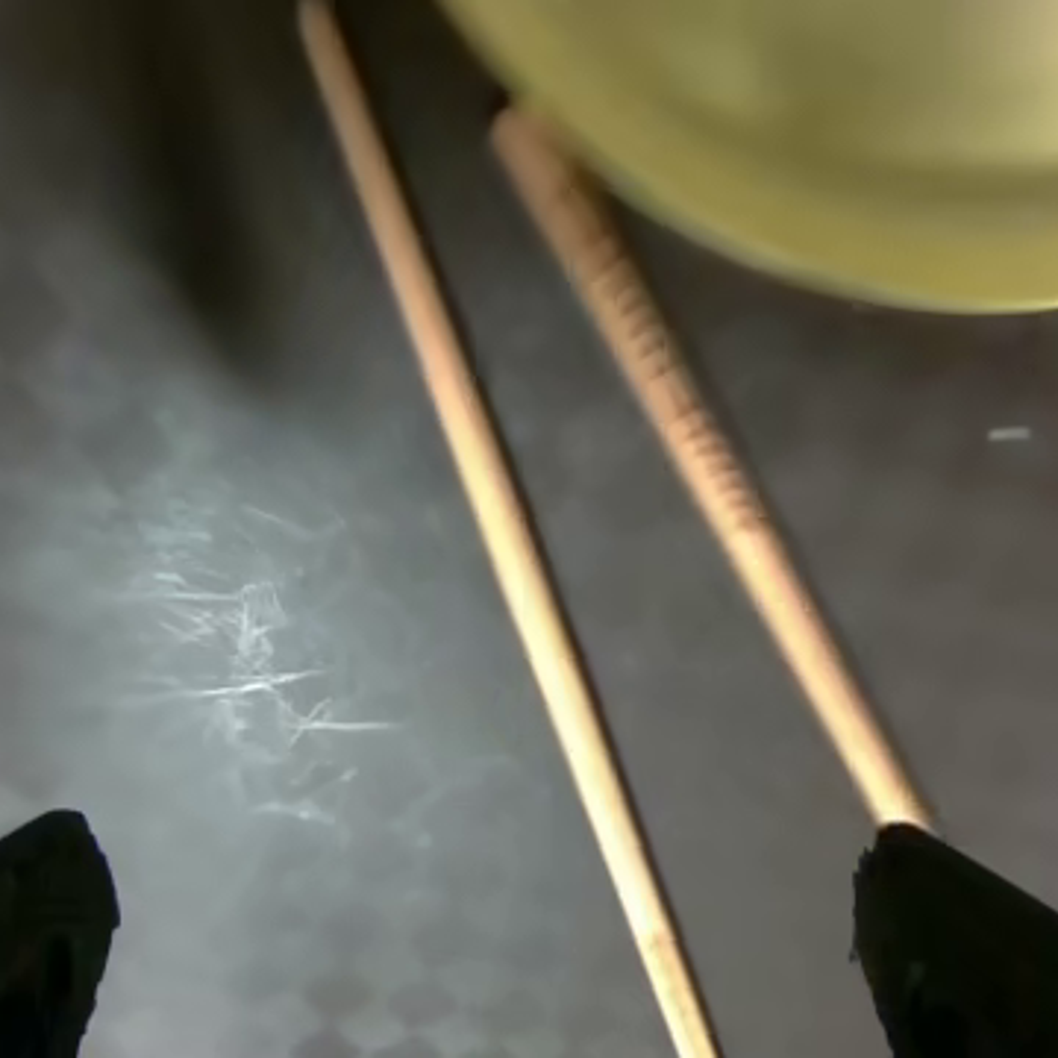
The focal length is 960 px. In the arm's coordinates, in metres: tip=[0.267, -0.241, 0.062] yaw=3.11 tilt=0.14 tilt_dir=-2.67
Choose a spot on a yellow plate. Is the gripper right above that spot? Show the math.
Yellow plate: pixel (968, 157)
Spot straight below the gripper: (429, 588)
Offset right in the image ≈ 0.076 m
Offset up in the image ≈ 0.066 m
Image right, in the arm's axes = (cos(yaw), sin(yaw)) = (cos(3.11), sin(3.11)) = (-1.000, 0.032)
Image up, in the arm's axes = (-sin(yaw), cos(yaw)) = (-0.032, -1.000)
Move = offset right × image right + offset up × image up = 0.076 × (-1.000, 0.032) + 0.066 × (-0.032, -1.000) = (-0.078, -0.064) m
Goal = tip + move = (0.267, -0.241) + (-0.078, -0.064) = (0.189, -0.305) m
Length of the move = √((-0.078)² + (-0.064)²) = 0.101 m
Lined up (within 0.02 m)? 0.101 ≥ 0.02, so no
